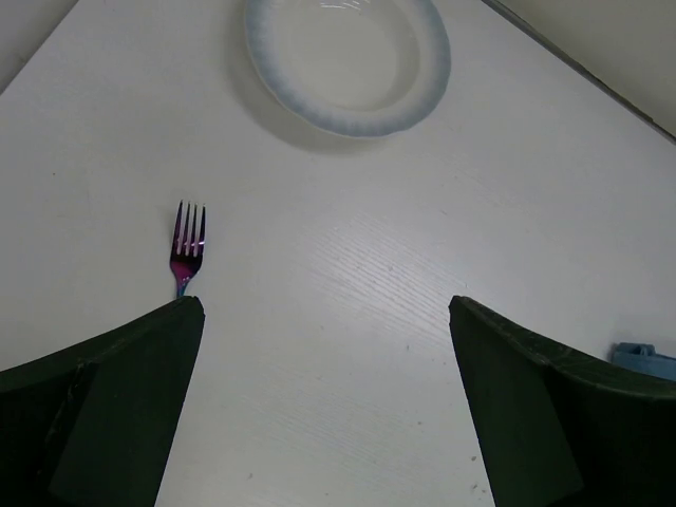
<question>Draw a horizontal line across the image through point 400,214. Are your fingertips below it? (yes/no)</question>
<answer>Yes.</answer>
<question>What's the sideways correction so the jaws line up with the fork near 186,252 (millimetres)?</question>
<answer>Left: 127 mm.</answer>
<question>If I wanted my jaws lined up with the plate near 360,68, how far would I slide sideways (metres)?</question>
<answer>Right: 0.028 m.</answer>
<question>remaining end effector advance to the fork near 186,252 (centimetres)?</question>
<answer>About 14.8 cm.</answer>
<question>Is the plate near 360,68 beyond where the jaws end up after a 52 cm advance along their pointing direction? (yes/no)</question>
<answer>No.</answer>
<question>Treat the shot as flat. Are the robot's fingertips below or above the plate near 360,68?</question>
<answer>Below.</answer>
